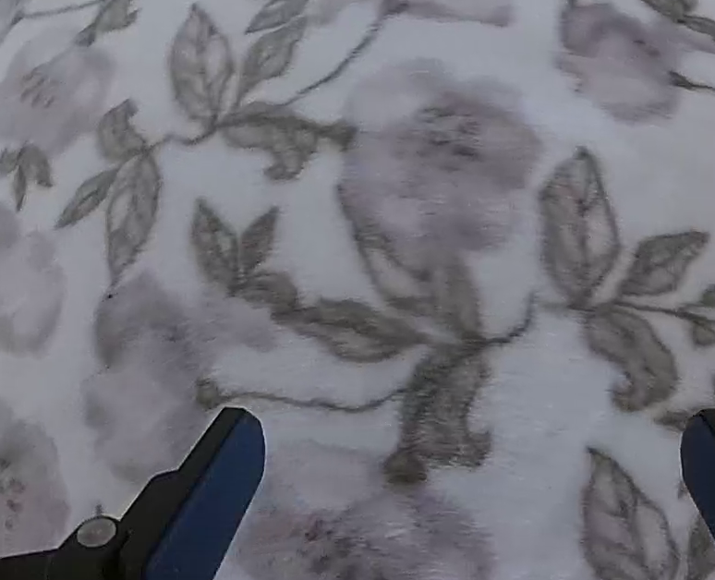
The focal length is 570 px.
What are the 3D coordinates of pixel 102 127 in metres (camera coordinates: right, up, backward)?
(-0.102, 0.060, -0.198)

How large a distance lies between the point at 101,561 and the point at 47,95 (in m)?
0.206

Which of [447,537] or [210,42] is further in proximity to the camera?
[210,42]

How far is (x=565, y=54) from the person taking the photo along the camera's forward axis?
0.180 m

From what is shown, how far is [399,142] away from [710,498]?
0.453 feet

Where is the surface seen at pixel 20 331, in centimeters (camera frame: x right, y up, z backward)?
(-12.6, -1.6, -18.3)

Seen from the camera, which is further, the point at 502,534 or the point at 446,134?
the point at 446,134

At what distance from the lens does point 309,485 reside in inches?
6.20

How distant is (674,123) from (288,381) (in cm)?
15.5

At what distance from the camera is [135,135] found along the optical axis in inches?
7.67

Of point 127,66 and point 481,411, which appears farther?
point 127,66

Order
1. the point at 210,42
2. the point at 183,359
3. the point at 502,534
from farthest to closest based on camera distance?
the point at 210,42, the point at 183,359, the point at 502,534

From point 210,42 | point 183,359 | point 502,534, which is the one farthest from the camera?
point 210,42

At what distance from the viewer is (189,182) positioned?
186 mm

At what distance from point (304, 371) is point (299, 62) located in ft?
0.355

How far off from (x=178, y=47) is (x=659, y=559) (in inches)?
9.68

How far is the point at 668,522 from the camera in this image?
13.9 centimetres

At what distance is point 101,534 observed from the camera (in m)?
0.077

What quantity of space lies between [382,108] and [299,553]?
143 millimetres

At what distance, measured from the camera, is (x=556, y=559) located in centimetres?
14.2

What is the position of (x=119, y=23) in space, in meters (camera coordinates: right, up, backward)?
(-0.109, 0.111, -0.212)

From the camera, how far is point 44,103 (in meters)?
0.207

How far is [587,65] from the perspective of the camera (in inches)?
6.98
